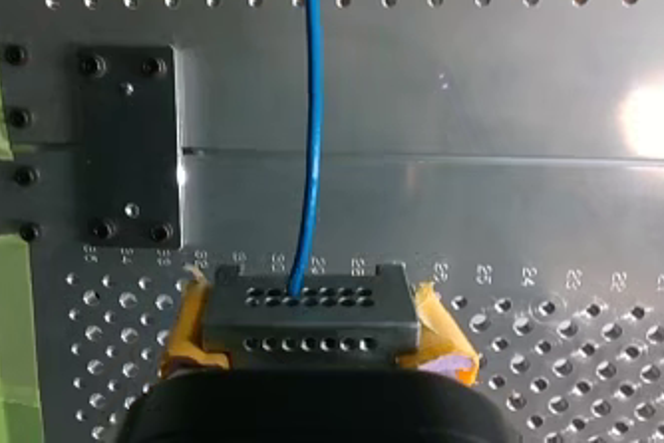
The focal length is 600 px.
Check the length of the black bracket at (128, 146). 9.8cm end to end.
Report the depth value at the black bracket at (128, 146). Its depth is about 29.5cm.
